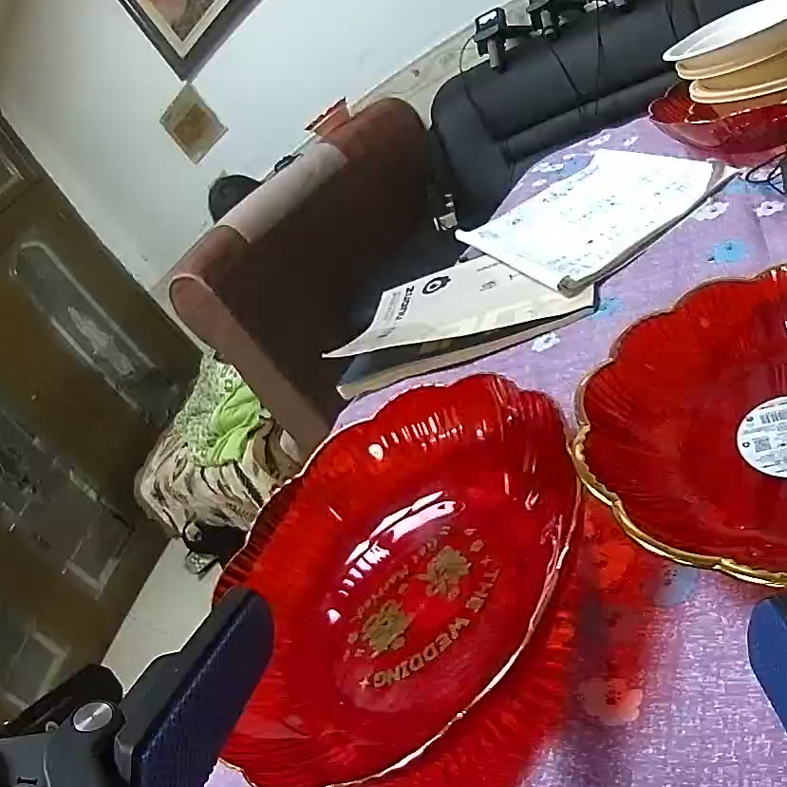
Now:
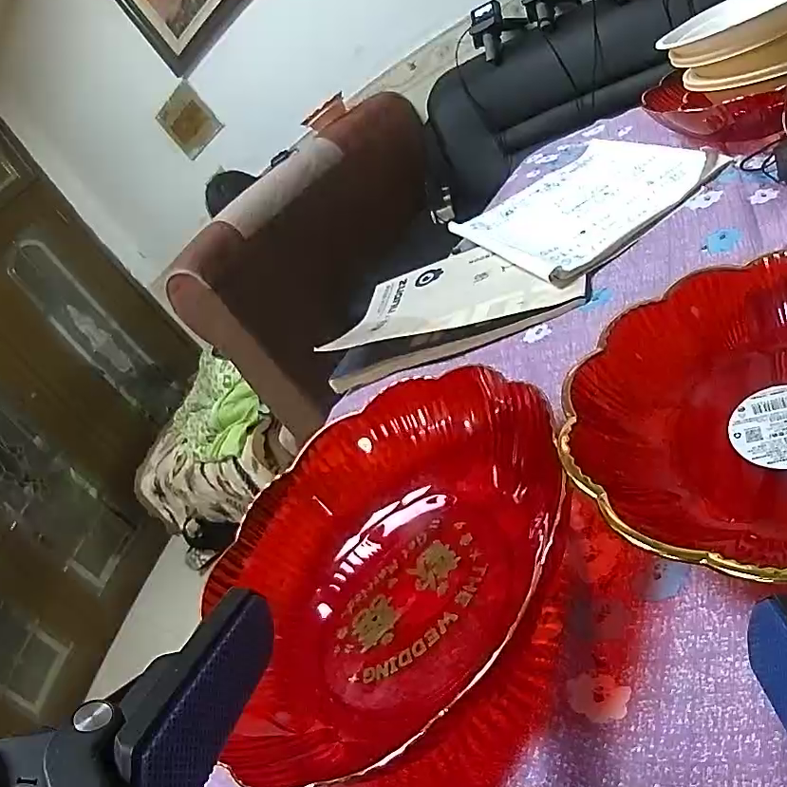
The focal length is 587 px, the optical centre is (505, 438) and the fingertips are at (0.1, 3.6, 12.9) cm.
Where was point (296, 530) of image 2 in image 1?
[306, 534]
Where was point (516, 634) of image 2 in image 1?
[532, 638]
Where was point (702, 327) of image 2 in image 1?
[711, 337]
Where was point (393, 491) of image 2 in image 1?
[403, 497]
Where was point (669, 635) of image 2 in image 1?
[680, 639]
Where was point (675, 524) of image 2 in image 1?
[687, 530]
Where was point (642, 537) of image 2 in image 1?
[656, 543]
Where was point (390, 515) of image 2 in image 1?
[400, 520]
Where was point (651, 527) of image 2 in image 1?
[664, 533]
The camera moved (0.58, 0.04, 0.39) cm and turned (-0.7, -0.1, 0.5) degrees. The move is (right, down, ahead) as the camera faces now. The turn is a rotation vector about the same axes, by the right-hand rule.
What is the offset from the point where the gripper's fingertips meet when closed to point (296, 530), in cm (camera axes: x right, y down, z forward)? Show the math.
Same point in image 1: (306, 534)
Lens distortion: too large to triangulate
Depth by eye: about 29.2 cm
Right of the camera: about -11.0 cm
Down from the camera: about 4.8 cm
From the fingertips = (right, down, depth) - fingertips = (-11.0, 4.8, 29.2) - (0.1, 3.6, 12.9) = (-11.1, 1.2, 16.3) cm
Between the fingers? no
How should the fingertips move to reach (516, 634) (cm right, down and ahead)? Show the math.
Same point in image 1: (532, 638)
Lens distortion: small
Without the rotation = (532, 638) rotated by (0.7, 0.1, -0.5) degrees = (535, 630)
Disparity in x = 535 - 516 = 19 px
Pixels from centre = 535 - 505 = 30 px
Depth = (focal length * move right - pixels from centre * move ahead) / disparity = (587 * 0.58 - 30 * 0.39) / 19 = (340.46 - 11.7) / 19 = 328.76 / 19 = 17.3 cm
Right of the camera: about 0.3 cm
Down from the camera: about 6.0 cm
From the fingertips = (right, down, depth) - fingertips = (0.3, 6.0, 17.3) - (0.1, 3.6, 12.9) = (0.2, 2.4, 4.4) cm
Between the fingers? no
